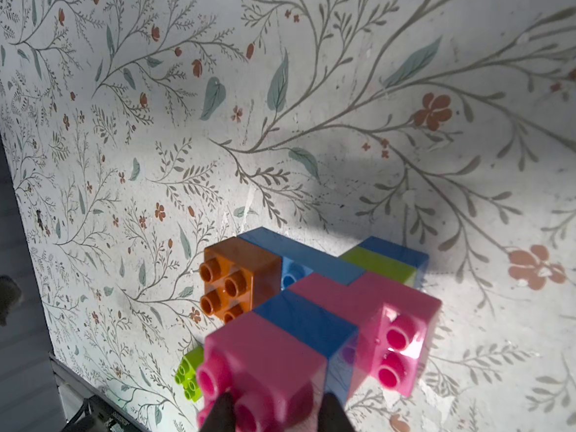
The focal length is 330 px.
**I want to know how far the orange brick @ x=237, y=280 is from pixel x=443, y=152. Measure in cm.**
approximately 10.8 centimeters

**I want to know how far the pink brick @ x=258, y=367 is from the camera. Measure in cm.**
approximately 8.8 centimeters

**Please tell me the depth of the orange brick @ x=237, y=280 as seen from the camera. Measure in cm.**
approximately 13.9 centimeters

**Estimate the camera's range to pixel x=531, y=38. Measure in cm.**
approximately 12.8 centimeters

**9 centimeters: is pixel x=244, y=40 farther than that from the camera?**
yes

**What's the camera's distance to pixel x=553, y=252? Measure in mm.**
approximately 136 millimeters

